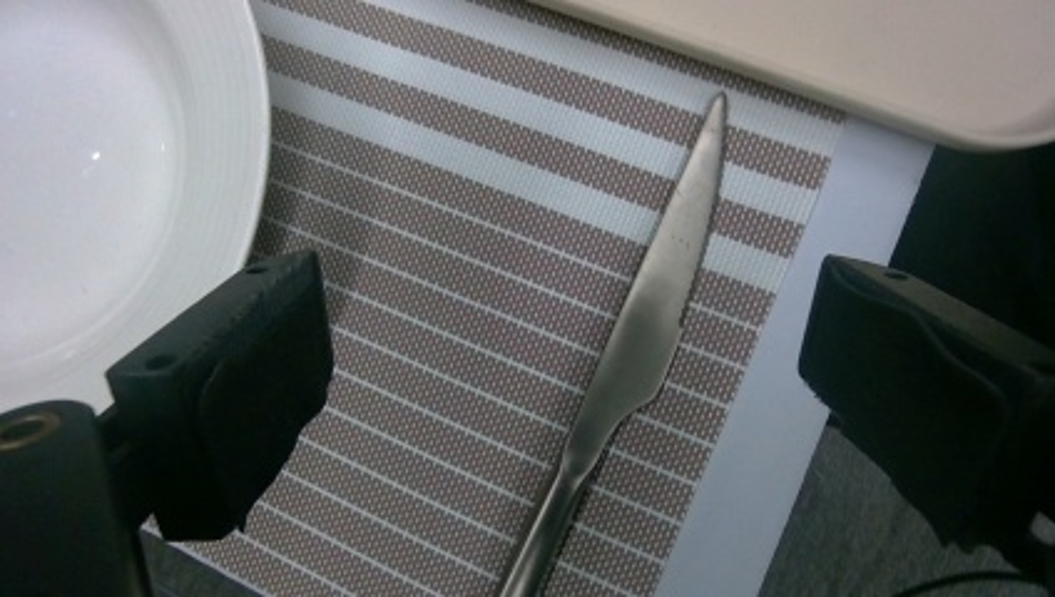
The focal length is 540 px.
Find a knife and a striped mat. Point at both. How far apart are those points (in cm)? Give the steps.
Knife: at (648, 337), depth ≈ 16.7 cm
Striped mat: at (474, 374), depth ≈ 17.6 cm
Offset across the image ≈ 5.6 cm
Depth offset = 17.6 - 16.7 = 0.9 cm
Total distance = √(offset across the image² + depth offset²) = √(5.6² + 0.9²) = 5.7 cm
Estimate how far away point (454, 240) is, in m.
0.179
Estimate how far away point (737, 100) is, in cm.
17.2
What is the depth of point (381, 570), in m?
0.175
